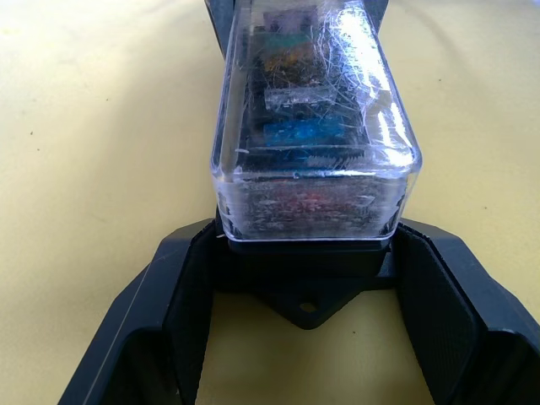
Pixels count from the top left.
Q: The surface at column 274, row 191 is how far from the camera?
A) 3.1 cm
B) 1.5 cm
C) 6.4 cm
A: C
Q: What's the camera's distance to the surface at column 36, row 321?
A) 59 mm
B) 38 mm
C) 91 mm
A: C
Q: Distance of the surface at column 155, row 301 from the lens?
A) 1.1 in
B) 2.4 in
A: B
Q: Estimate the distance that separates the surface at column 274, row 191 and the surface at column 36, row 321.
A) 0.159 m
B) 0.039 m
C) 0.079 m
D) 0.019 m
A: C
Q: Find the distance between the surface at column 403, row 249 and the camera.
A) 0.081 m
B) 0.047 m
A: A
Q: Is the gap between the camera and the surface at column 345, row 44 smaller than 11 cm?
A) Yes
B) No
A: A
